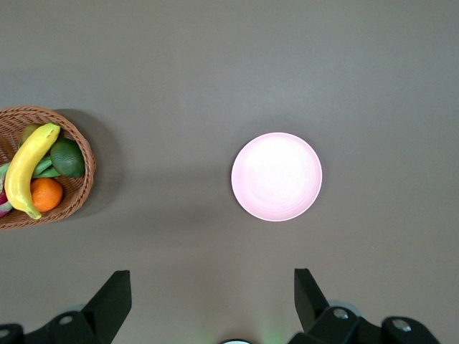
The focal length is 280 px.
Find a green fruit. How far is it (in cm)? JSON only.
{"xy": [67, 159], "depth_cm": 55.7}
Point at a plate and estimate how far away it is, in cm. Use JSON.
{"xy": [276, 173], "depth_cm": 62.5}
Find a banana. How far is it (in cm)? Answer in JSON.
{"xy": [18, 177], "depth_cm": 53.5}
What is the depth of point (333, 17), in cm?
57.7
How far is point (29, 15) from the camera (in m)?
0.58
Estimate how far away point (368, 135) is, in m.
0.61
